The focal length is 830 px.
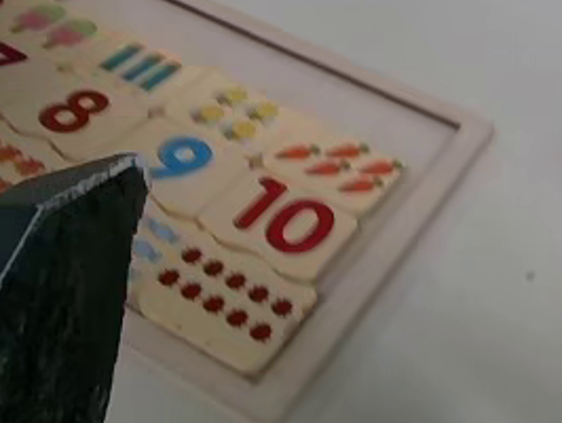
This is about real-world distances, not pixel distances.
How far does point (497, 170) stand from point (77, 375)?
0.596 feet

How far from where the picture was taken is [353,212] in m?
0.22

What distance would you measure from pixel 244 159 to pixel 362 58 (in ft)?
0.22

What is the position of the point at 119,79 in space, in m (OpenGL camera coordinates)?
(-0.050, 0.041, -0.256)

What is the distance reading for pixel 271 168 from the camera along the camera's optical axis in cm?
23.3

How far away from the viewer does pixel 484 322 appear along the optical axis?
0.665ft

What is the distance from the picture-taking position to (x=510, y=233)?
0.737 feet

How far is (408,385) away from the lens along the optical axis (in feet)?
0.62

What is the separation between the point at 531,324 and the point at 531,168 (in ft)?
0.19

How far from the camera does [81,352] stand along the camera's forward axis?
8.5 centimetres

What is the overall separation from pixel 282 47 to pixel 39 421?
0.22m

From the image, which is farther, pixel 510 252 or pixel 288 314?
pixel 510 252

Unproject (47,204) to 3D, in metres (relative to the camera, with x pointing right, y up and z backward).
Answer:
(-0.022, 0.001, -0.079)

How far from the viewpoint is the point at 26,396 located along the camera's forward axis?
0.238 ft

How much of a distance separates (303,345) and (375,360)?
0.055 ft

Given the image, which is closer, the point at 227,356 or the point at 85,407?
the point at 85,407

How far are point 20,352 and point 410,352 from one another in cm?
13.6

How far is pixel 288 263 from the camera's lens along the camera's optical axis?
209mm

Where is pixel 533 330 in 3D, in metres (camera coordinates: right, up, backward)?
(0.062, -0.029, -0.201)

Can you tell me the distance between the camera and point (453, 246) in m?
0.22

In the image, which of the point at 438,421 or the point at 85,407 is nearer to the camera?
the point at 85,407

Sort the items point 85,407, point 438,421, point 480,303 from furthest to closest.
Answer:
point 480,303 → point 438,421 → point 85,407

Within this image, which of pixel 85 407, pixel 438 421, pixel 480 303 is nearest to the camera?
pixel 85 407
